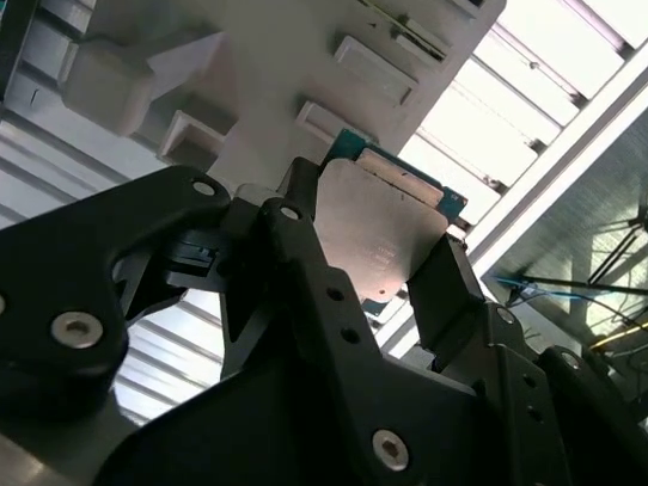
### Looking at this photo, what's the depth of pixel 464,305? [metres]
0.128 metres

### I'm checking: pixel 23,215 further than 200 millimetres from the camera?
yes

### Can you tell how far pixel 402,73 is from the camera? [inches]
11.7 inches

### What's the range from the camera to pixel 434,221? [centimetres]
14.7 centimetres

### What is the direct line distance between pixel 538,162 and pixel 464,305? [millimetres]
253 millimetres

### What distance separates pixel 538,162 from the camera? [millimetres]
338 millimetres

